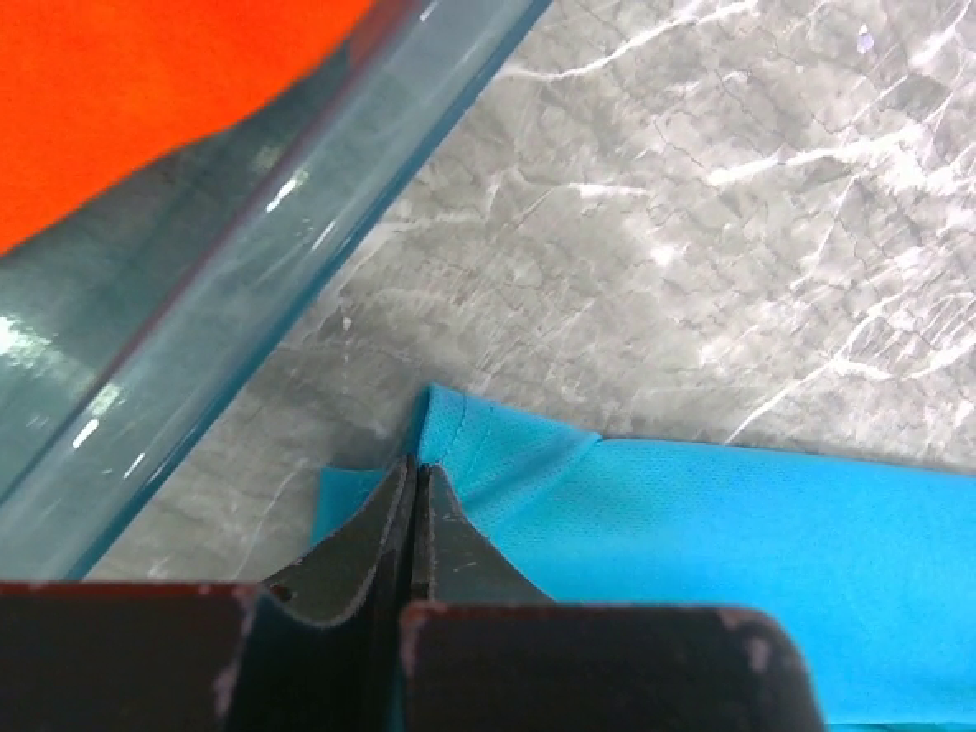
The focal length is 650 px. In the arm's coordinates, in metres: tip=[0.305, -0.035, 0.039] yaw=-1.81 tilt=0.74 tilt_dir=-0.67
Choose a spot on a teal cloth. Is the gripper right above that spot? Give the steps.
Teal cloth: pixel (856, 551)
Going straight down, the gripper lands at: (386, 442)
Error right in the image ≈ 0.179 m
Error up in the image ≈ -0.057 m
Image right, in the arm's axes = (cos(yaw), sin(yaw)) = (cos(-1.81), sin(-1.81)) = (-0.237, -0.972)
Image up, in the arm's axes = (-sin(yaw), cos(yaw)) = (0.972, -0.237)
Move = error right × image right + error up × image up = 0.179 × (-0.237, -0.972) + (-0.057) × (0.972, -0.237) = (-0.098, -0.160) m
Target = tip + move = (0.305, -0.035) + (-0.098, -0.160) = (0.207, -0.195) m
Length of the move = √((-0.098)² + (-0.160)²) = 0.188 m
Lined up (within 0.02 m)? 0.188 ≥ 0.02, so no
